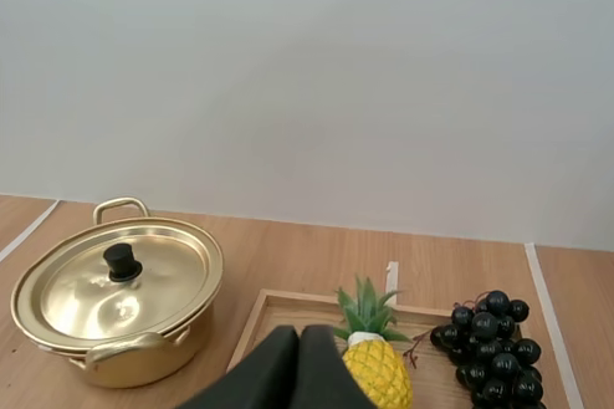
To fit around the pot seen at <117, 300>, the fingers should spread 6.5in.
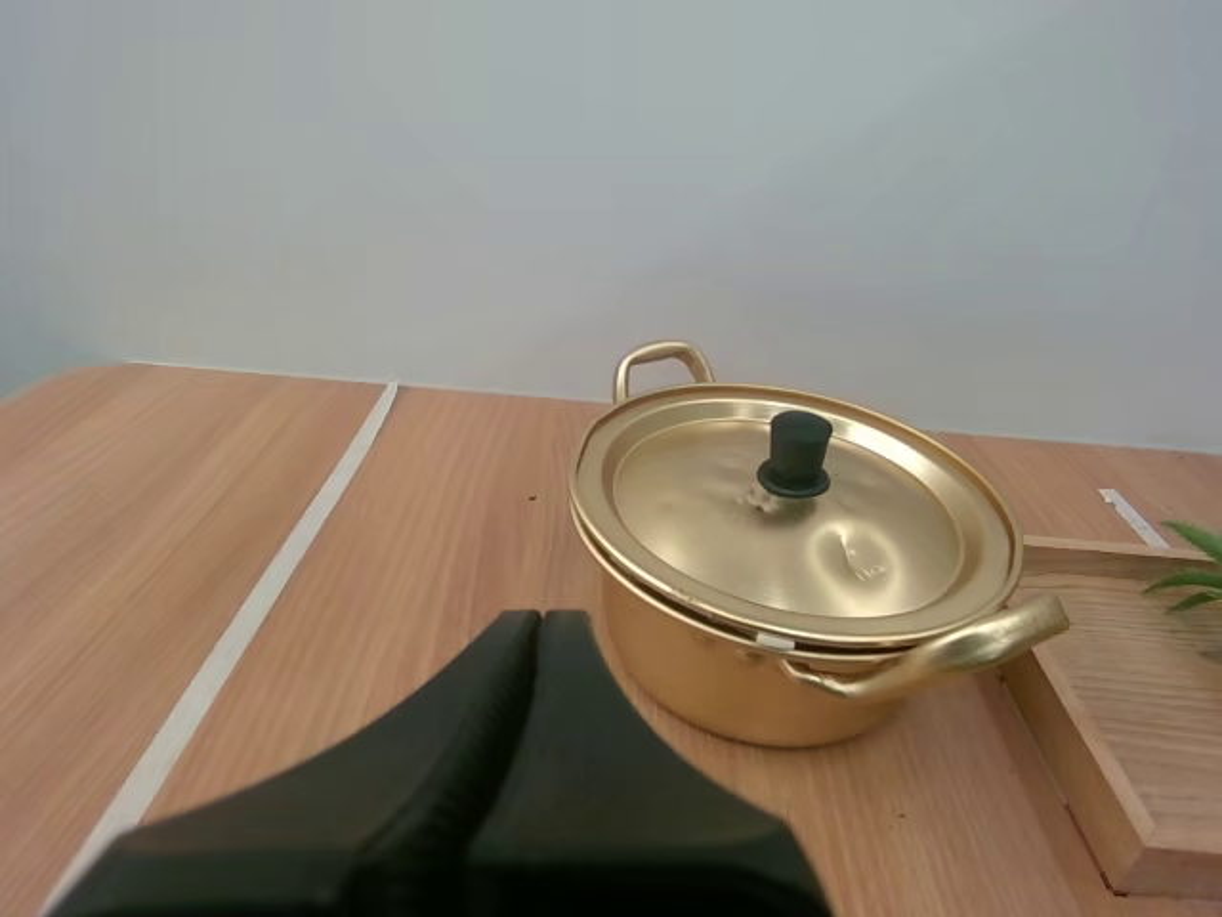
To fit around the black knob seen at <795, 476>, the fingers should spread 0.8in.
